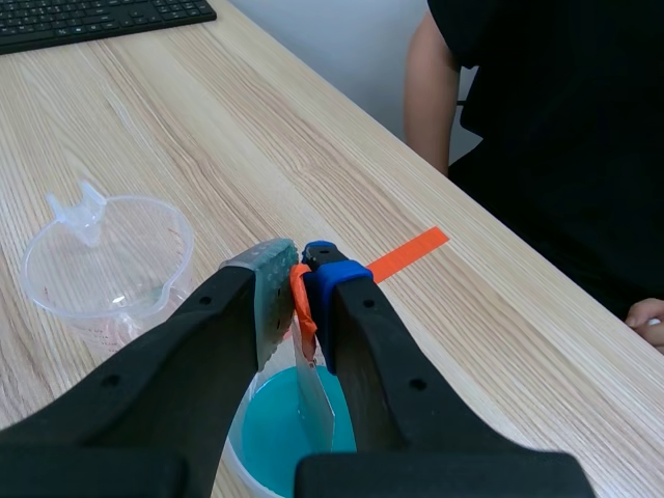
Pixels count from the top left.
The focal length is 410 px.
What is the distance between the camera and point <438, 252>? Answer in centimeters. 38.1 centimetres
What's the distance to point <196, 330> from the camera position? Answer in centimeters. 7.7 centimetres
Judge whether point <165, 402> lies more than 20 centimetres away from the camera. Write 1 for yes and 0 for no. 0
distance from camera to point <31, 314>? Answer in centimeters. 29.9 centimetres
